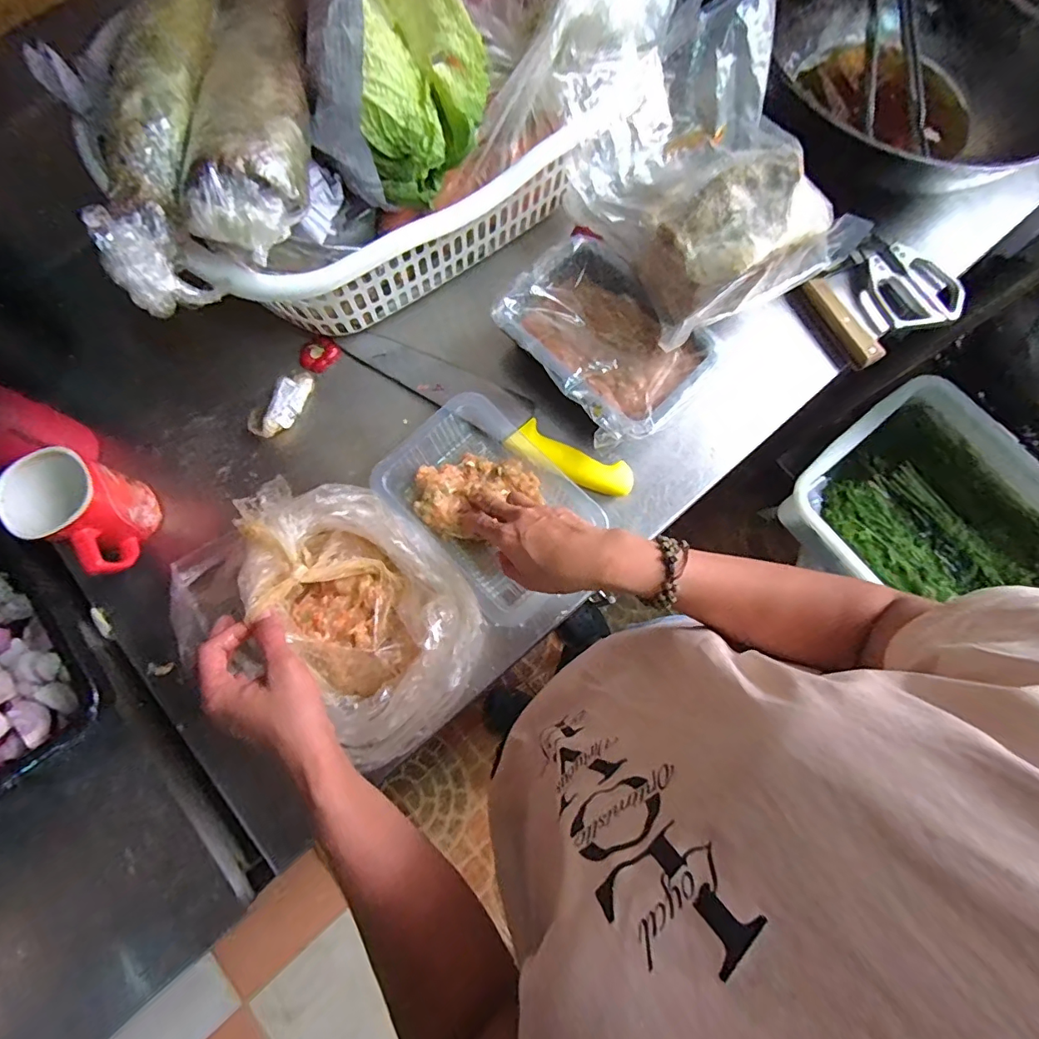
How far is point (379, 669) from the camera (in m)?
0.362
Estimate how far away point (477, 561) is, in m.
0.456
